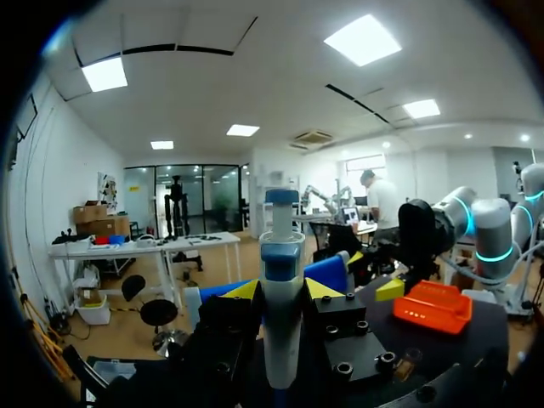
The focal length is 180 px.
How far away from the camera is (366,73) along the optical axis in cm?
147.9

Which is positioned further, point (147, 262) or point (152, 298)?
point (147, 262)

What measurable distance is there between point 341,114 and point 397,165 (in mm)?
2911

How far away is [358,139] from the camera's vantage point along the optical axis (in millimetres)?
3809

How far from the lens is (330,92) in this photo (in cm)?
204.0

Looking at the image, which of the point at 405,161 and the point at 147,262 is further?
the point at 405,161

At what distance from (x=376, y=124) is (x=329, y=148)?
1.751 metres

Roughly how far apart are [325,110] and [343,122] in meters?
0.661

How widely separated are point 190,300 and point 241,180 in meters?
5.994

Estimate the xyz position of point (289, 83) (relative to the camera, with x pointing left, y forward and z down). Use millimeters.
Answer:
(-113, 1895, -1662)

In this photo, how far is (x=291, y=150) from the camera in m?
5.282

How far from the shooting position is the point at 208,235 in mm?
1911

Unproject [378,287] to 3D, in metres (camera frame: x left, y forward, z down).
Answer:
(-0.419, 0.643, 0.321)

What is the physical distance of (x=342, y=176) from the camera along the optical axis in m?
6.183

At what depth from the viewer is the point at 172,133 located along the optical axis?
9.991ft

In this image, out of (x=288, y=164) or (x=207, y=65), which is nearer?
(x=207, y=65)

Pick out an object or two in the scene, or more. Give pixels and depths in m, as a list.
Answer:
- pipette (280, 280): 0.086 m

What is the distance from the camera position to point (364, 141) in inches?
150.26
